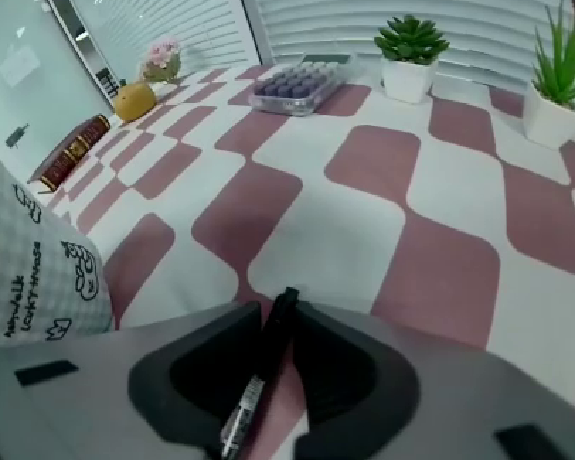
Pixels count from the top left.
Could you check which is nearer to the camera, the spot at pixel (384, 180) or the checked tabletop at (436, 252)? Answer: The checked tabletop at (436, 252).
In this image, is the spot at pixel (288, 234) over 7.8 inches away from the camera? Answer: No.
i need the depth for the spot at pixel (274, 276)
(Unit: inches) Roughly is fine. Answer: Roughly 5 inches.
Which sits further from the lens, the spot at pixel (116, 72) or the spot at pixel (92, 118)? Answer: The spot at pixel (116, 72).
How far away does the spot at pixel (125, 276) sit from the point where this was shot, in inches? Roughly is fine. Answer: Roughly 6 inches.
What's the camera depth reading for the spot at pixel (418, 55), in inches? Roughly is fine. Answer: Roughly 6 inches.
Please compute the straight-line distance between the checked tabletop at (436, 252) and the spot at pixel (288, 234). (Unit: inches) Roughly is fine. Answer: Roughly 4 inches.
